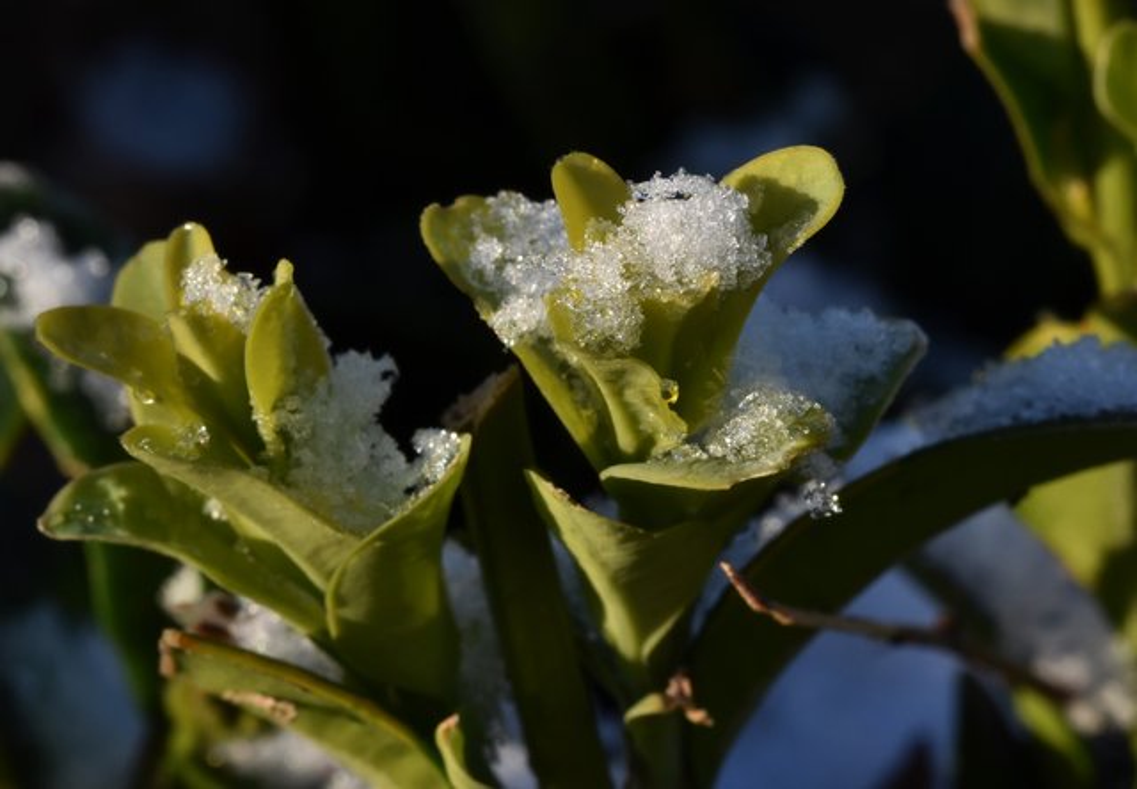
**Please determine whether the shaded leaf near column 400, row 596 is closer to the camera than the thin twig near column 894, row 637. True or false?**
True

**If I'm looking through this camera, how far away is the leaf rosette near column 267, row 462? Tell me briefly.**
Roughly 6.6 inches.

**is pixel column 635, row 343 more distant from the lens than pixel column 752, row 674
True or false?**
False

**whether pixel column 169, row 576 is farther from the viewer than the green leaf near column 182, row 537
True or false?**
True

**I need to know: is pixel column 629, row 219 over 3.3 inches from the camera? True or false?**
True

